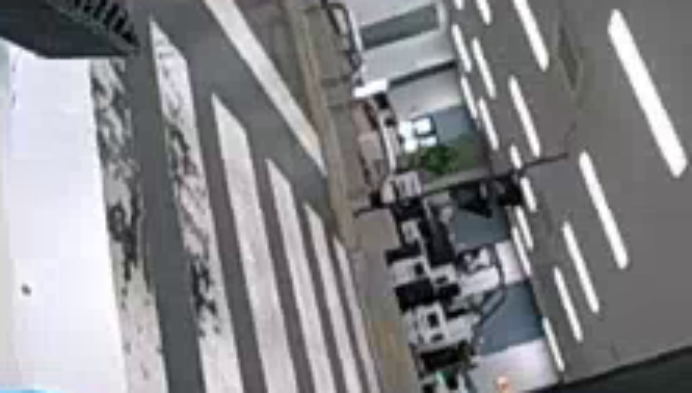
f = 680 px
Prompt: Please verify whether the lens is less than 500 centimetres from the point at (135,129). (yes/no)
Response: yes

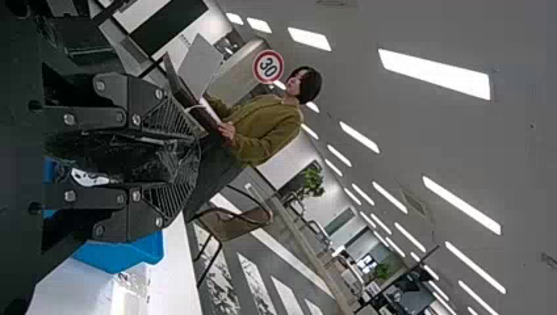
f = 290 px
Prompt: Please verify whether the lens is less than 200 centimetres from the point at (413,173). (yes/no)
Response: no

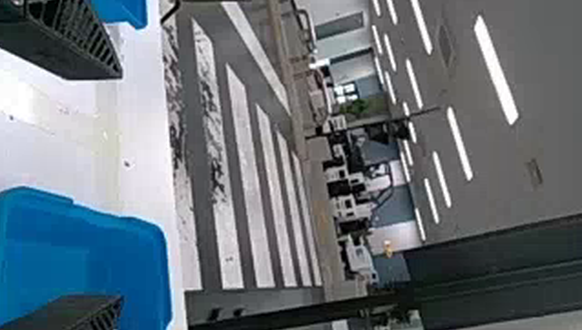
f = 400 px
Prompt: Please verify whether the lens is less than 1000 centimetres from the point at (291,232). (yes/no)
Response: yes

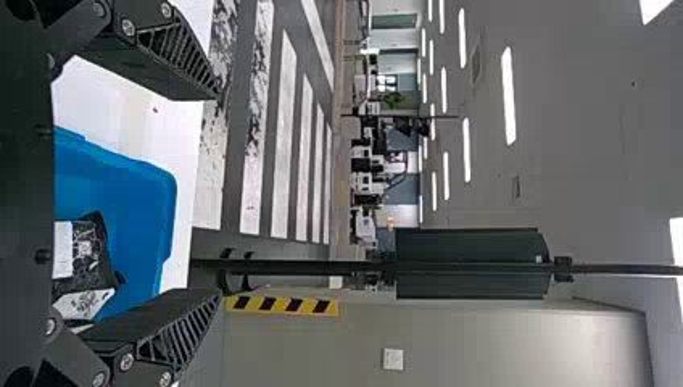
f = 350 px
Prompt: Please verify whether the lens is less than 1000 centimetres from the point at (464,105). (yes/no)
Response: yes

